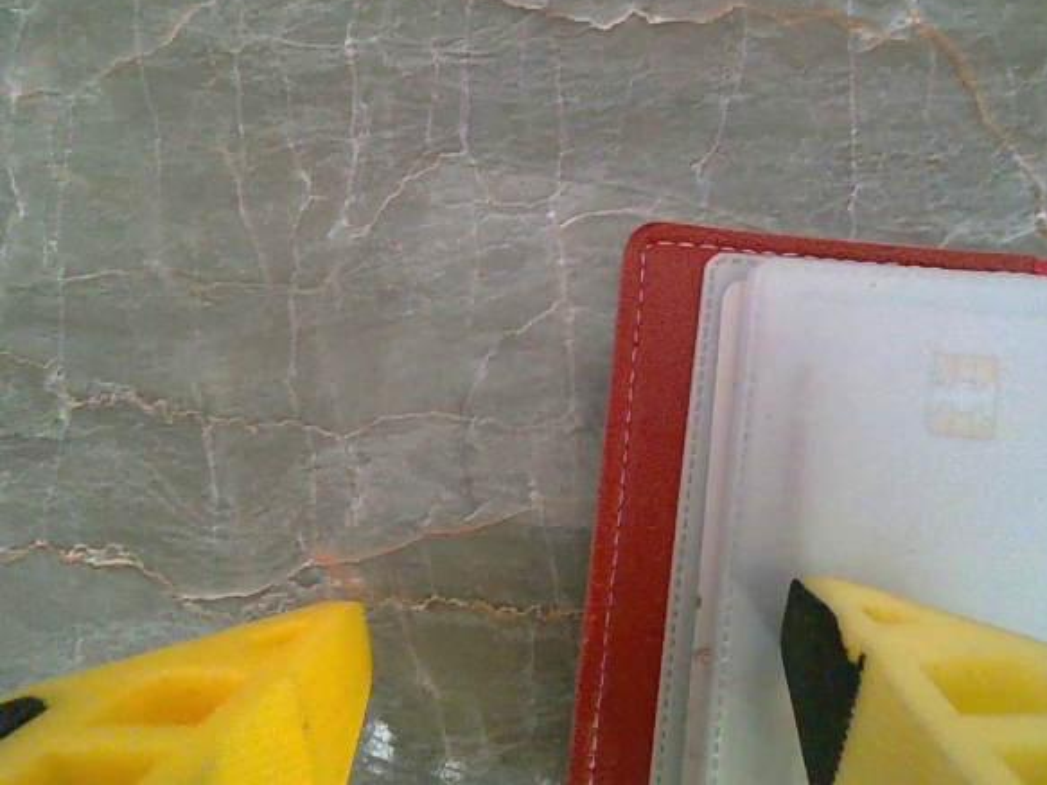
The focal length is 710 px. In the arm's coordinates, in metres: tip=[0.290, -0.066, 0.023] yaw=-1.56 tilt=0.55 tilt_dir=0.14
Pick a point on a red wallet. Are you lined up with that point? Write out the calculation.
Red wallet: pixel (665, 259)
Spot straight below the gripper: (583, 592)
Gap right in the picture ≈ 0.014 m
Gap up in the picture ≈ 0.050 m
Picture right, in the arm's axes = (cos(yaw), sin(yaw)) = (cos(-1.56), sin(-1.56)) = (0.011, -1.000)
Picture up, in the arm's axes = (-sin(yaw), cos(yaw)) = (1.000, 0.011)
Move = gap right × picture right + gap up × picture up = 0.014 × (0.011, -1.000) + 0.050 × (1.000, 0.011) = (0.050, -0.013) m
New position = tip + move = (0.290, -0.066) + (0.050, -0.013) = (0.340, -0.079) m
Distance to move = √(0.050² + (-0.013)²) = 0.052 m
Lined up (within 0.02 m)? 0.052 ≥ 0.02, so no
